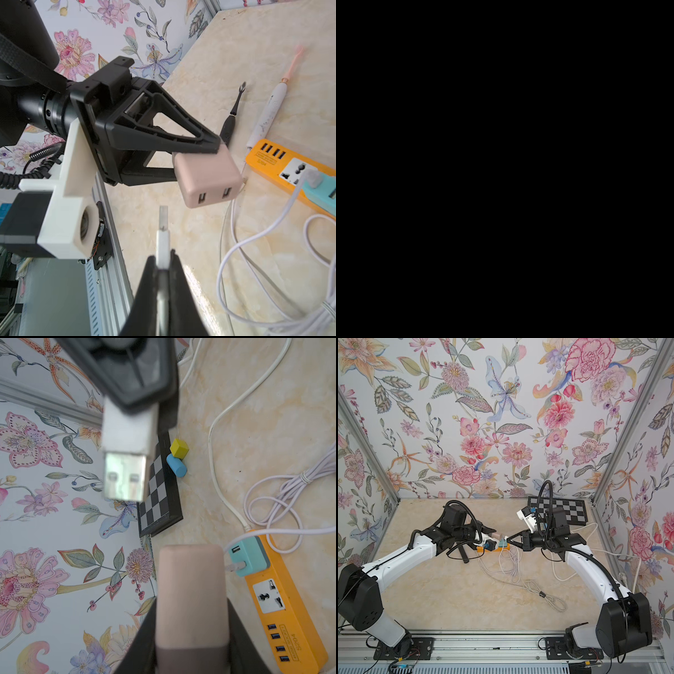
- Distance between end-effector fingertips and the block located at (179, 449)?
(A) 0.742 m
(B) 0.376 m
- B
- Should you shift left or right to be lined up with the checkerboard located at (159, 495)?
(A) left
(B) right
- A
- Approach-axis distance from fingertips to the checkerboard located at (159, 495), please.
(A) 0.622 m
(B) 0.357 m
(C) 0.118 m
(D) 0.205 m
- B
